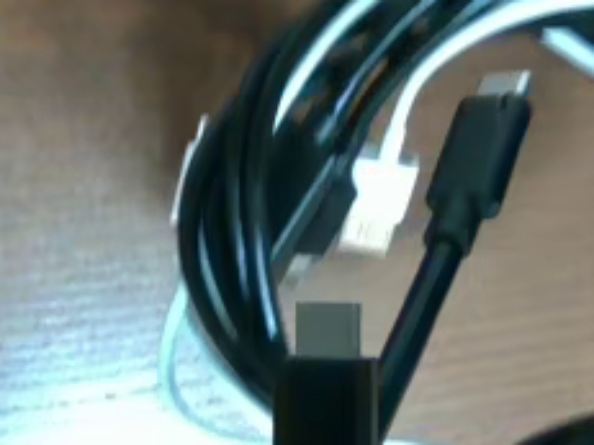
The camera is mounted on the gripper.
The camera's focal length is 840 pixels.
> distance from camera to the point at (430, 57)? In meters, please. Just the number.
0.143
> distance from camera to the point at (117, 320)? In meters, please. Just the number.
0.205
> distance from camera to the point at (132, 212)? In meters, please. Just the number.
0.202
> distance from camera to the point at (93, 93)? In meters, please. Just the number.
0.196
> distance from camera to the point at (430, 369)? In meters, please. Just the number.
0.229
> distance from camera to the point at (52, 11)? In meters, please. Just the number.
0.191
